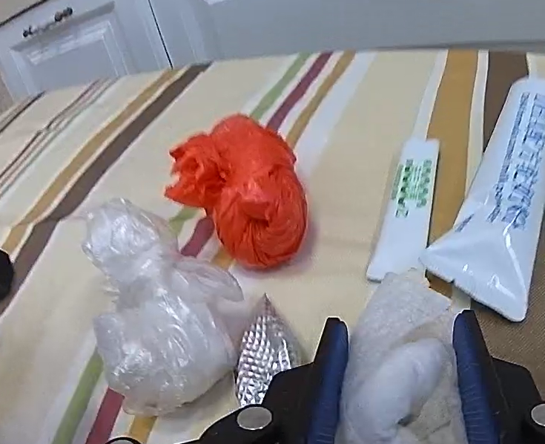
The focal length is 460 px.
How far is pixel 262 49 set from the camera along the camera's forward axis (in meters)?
0.635

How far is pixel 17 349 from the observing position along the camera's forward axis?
0.709ft

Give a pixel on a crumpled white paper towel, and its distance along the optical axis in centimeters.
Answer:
(405, 388), 10.4 centimeters

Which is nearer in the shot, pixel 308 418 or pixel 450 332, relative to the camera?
pixel 308 418

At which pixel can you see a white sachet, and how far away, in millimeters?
(408, 210), 191 millimeters

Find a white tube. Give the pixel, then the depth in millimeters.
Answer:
(505, 203), 159 millimeters

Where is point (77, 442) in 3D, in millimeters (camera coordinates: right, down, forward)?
(-88, 89, 164)

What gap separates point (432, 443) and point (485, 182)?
11.4cm

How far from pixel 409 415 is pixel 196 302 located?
8.2cm

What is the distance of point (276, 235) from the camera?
0.178 meters

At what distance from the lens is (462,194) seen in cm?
19.8

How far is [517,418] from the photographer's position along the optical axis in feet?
0.230

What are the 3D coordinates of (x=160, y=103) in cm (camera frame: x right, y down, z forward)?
(-10.3, -10.2, 38.9)

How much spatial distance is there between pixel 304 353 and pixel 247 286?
4.6 cm

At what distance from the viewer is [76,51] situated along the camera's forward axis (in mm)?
699

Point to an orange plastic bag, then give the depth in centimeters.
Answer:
(244, 195), 17.9 centimeters

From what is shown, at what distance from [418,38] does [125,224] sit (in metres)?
0.524

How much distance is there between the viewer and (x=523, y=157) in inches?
6.61

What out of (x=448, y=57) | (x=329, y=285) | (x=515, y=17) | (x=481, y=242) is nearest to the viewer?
(x=481, y=242)

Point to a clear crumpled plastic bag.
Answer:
(155,321)

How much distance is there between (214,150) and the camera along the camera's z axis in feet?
0.658

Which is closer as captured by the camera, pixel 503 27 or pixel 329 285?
pixel 329 285
